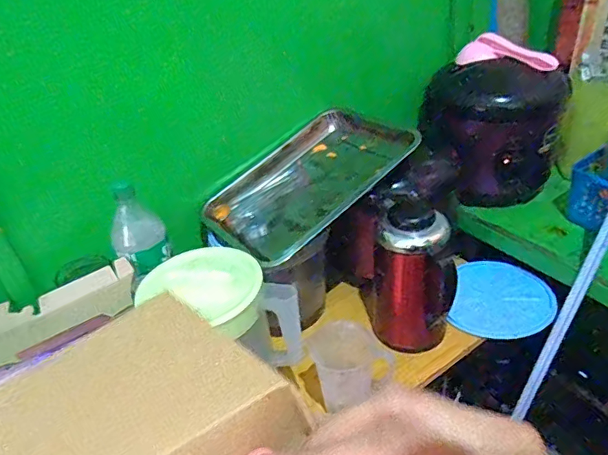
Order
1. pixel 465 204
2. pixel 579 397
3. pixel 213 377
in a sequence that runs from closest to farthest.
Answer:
1. pixel 213 377
2. pixel 465 204
3. pixel 579 397

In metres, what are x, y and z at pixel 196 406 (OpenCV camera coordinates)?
(-0.041, 0.069, 0.191)

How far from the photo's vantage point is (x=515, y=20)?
1.323 metres

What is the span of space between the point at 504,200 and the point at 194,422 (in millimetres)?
922

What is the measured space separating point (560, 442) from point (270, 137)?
1197 millimetres

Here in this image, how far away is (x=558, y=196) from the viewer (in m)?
1.052

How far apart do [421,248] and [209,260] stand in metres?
0.307

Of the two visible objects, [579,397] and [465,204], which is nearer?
[465,204]

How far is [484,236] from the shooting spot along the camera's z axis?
3.277ft

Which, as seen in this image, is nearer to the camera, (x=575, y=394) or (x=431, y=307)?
(x=431, y=307)

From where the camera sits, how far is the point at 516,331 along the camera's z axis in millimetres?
851

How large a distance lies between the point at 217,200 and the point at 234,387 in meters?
0.718

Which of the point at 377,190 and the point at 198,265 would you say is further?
the point at 377,190

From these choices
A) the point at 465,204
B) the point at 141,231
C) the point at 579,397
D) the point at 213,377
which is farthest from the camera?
the point at 579,397

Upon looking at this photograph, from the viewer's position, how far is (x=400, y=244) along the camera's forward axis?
742mm

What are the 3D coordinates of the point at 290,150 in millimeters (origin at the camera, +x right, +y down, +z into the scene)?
(-27, -149, 953)

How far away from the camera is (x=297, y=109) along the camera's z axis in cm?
95.2

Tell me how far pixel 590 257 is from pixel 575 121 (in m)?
0.328

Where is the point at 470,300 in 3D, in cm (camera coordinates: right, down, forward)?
(30.2, 13.2, 89.5)

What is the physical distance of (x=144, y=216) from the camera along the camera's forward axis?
2.513ft

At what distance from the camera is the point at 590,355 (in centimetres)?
120.6

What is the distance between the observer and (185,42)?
33.31 inches

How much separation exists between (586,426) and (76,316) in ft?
4.326
